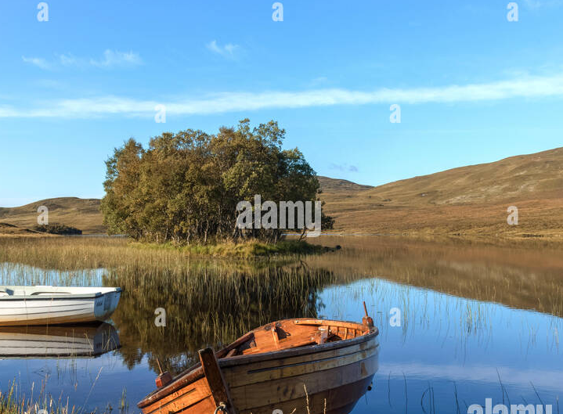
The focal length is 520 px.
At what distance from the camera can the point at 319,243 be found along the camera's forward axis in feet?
226

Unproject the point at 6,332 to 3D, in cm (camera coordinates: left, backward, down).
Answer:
(847, -1558, 387)

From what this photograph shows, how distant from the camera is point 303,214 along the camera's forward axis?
56.5 meters

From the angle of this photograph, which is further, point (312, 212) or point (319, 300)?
point (312, 212)

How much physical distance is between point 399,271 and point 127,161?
3858 cm

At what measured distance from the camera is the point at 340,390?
6.88 meters

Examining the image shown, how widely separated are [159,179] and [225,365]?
39706 millimetres

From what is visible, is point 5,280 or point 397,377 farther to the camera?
point 5,280

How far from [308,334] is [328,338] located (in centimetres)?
65

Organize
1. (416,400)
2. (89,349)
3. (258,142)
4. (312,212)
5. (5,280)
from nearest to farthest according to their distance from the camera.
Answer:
(416,400), (89,349), (5,280), (258,142), (312,212)

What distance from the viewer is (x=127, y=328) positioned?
646 inches

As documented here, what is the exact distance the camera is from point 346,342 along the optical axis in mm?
6813

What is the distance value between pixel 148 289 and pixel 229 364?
66.2 feet

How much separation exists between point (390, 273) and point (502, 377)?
2075 centimetres

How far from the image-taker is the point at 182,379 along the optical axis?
5552 millimetres

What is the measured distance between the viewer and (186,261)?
3408 cm

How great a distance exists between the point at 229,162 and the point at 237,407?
40897 mm

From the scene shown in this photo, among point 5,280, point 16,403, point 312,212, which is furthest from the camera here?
point 312,212

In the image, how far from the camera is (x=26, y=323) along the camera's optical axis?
15.8 m

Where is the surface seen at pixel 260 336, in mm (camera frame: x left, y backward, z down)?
(423, -10101, 2600)

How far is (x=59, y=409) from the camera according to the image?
6752mm

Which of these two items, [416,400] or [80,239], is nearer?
[416,400]

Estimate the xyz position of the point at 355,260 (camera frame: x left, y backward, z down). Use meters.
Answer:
(-6.10, -42.21, 4.43)
